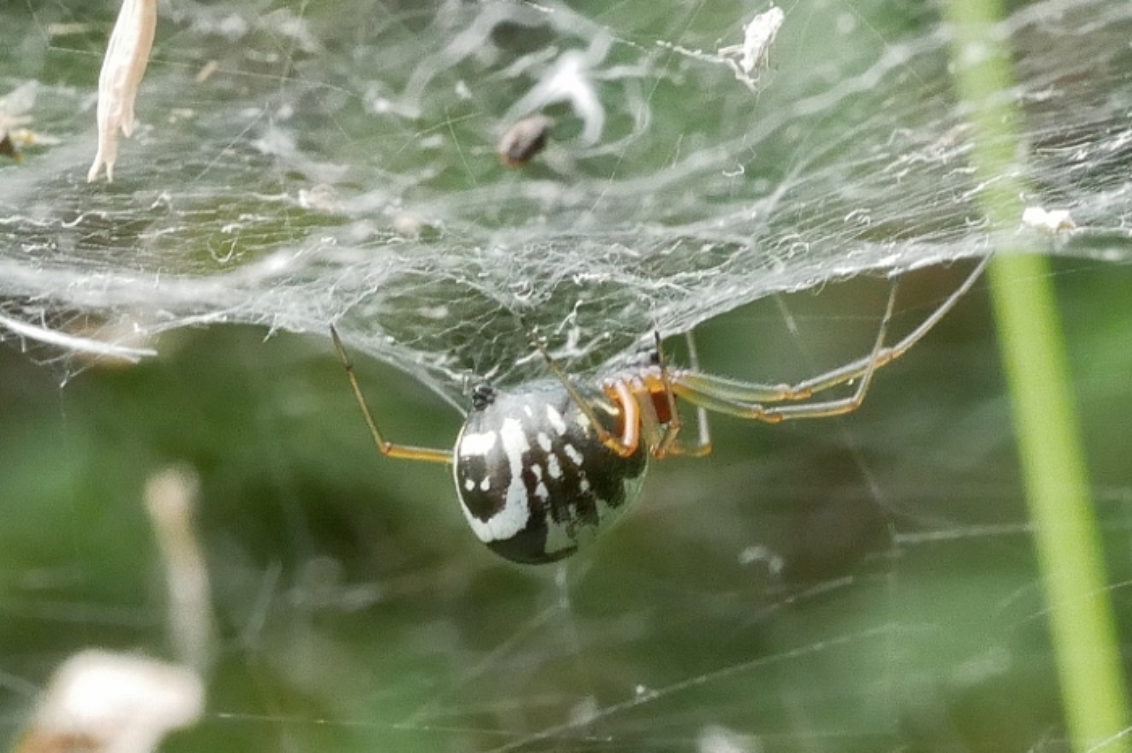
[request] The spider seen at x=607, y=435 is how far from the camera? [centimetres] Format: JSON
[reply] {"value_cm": 4.0}
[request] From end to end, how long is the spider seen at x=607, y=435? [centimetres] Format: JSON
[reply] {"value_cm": 1.6}
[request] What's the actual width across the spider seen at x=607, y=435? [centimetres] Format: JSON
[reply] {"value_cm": 0.5}
